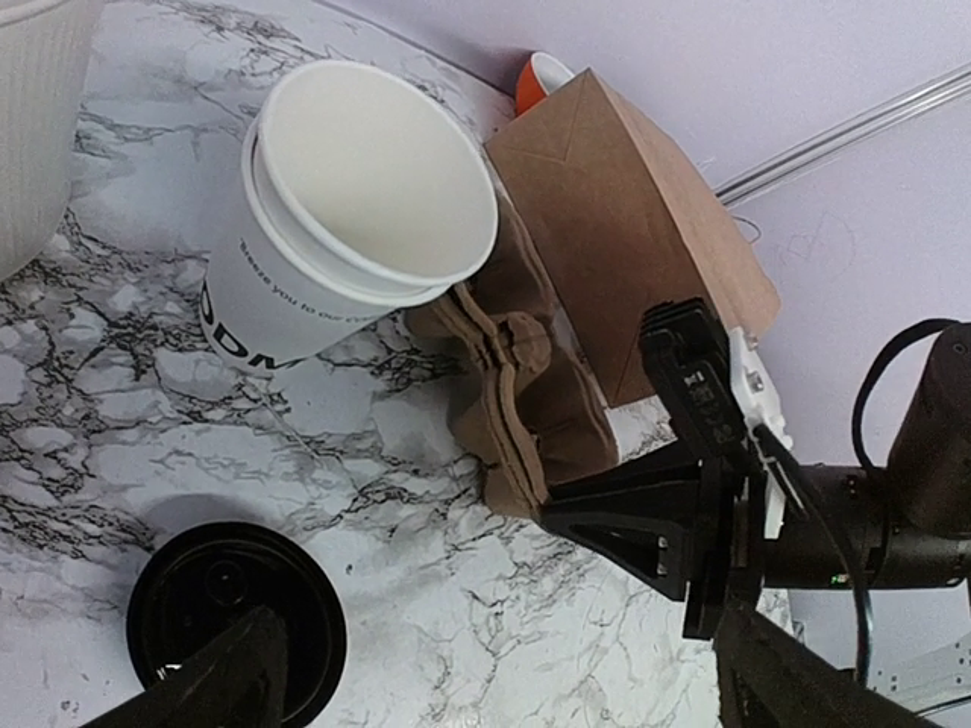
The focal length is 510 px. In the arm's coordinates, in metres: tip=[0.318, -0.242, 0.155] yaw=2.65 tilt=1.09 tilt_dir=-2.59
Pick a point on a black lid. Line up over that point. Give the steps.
Black lid: at (220, 569)
Where the gripper would land: (262, 606)
Offset right in the image ≈ -0.021 m
Offset up in the image ≈ 0.014 m
Image right, in the arm's axes = (cos(yaw), sin(yaw)) = (cos(2.65), sin(2.65)) = (-0.882, 0.472)
Image up, in the arm's axes = (-sin(yaw), cos(yaw)) = (-0.472, -0.882)
Move = offset right × image right + offset up × image up = -0.021 × (-0.882, 0.472) + 0.014 × (-0.472, -0.882) = (0.012, -0.022) m
Target = tip + move = (0.318, -0.242) + (0.012, -0.022) = (0.330, -0.264) m
Distance to move = √(0.012² + (-0.022)²) = 0.025 m
Lined up already (within 0.02 m)? 0.025 ≥ 0.02, so no
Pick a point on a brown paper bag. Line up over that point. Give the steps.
Brown paper bag: at (631, 234)
Where the gripper would land: (262, 606)
Offset right in the image ≈ 0.203 m
Offset up in the image ≈ 0.263 m
Image right, in the arm's axes = (cos(yaw), sin(yaw)) = (cos(2.65), sin(2.65)) = (-0.882, 0.472)
Image up, in the arm's axes = (-sin(yaw), cos(yaw)) = (-0.472, -0.882)
Move = offset right × image right + offset up × image up = 0.203 × (-0.882, 0.472) + 0.263 × (-0.472, -0.882) = (-0.303, -0.136) m
Target = tip + move = (0.318, -0.242) + (-0.303, -0.136) = (0.015, -0.378) m
Distance to move = √((-0.303)² + (-0.136)²) = 0.332 m
Lined up already (within 0.02 m)? 0.332 ≥ 0.02, so no
